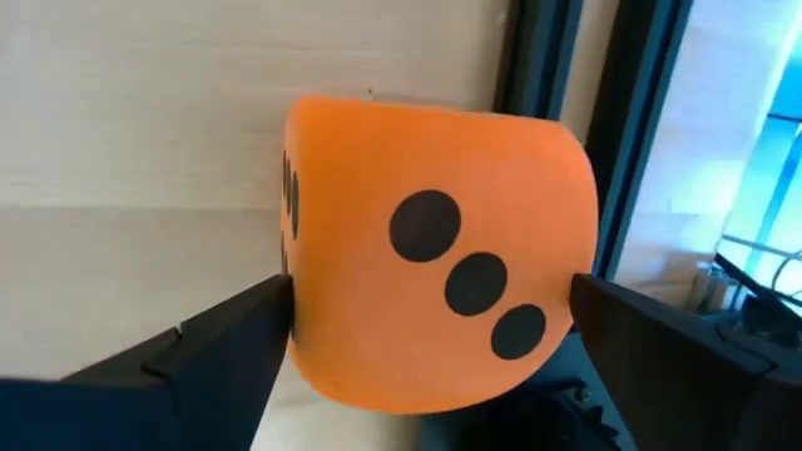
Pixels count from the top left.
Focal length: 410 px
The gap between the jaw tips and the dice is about 3 cm.
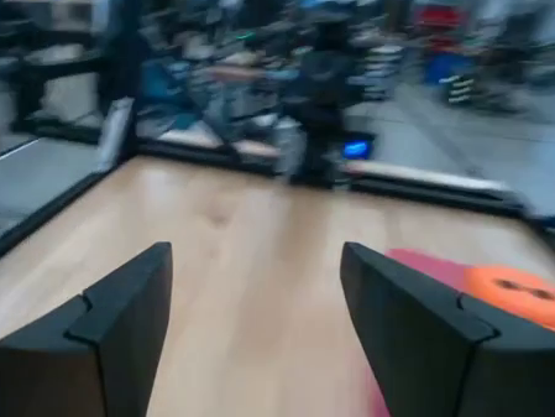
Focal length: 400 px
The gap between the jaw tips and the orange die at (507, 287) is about 36 cm.
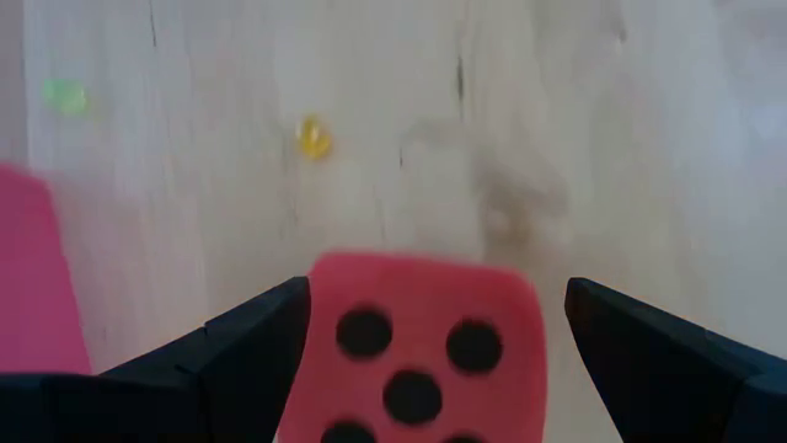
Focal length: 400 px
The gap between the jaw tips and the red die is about 11 cm.
